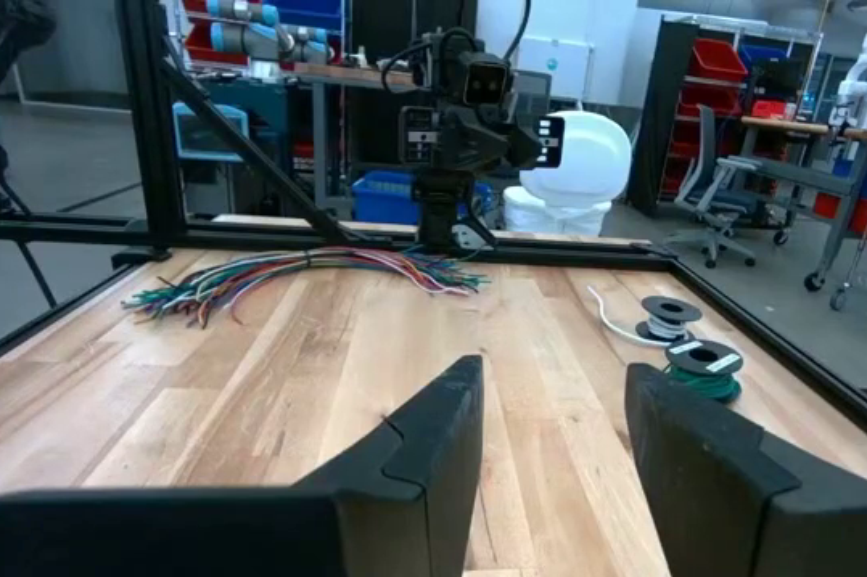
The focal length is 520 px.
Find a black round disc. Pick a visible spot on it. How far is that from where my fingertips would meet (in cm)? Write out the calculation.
Where the fingertips would meet: pixel (560, 381), depth ≈ 10.9 cm
Black round disc: pixel (690, 359), depth ≈ 46.4 cm
Forward = object depth − fingertip depth = 46.4 − 10.9 = 35.5 cm
Right of the fingertips ≈ 15.1 cm
Down from the fingertips ≈ 4.1 cm
Straight-line distance = √(forward² + right² + down²) = √(35.5² + 15.1² + 4.1²) = 38.8 cm
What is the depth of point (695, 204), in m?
3.64
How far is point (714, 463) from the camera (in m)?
0.07
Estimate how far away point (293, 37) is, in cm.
231.9
